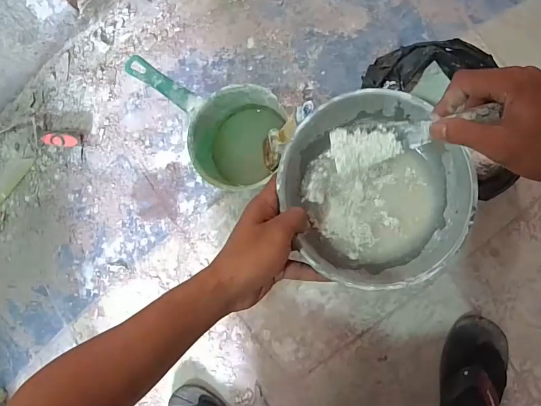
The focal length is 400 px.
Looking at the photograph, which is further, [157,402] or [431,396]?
[157,402]

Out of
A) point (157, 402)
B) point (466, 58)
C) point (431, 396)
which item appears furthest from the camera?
point (157, 402)

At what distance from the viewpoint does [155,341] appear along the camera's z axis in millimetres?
310

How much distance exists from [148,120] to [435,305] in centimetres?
55.9

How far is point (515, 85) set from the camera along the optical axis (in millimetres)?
244

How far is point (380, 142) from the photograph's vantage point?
32.6 cm

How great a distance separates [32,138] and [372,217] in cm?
66.6

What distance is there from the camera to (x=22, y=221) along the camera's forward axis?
68.4 cm

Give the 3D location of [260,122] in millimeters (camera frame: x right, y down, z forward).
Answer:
(-16, -116, 568)

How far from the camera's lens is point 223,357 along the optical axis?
23.75 inches

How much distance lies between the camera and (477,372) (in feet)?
1.62

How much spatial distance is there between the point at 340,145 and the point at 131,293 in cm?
46.9

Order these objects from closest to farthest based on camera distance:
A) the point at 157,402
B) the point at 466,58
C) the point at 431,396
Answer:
the point at 466,58, the point at 431,396, the point at 157,402

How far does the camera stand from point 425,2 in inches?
23.58

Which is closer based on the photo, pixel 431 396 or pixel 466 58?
pixel 466 58

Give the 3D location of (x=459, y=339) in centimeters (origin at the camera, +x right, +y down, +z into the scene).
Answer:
(27.5, 20.0, 51.6)

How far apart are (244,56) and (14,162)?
0.51 m

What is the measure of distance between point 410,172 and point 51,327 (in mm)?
685

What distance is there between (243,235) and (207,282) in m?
0.05

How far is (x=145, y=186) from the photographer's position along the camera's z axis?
645 millimetres

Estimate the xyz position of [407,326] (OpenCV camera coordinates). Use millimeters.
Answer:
(205, 188, 559)

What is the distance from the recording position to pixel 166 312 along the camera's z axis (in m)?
0.32
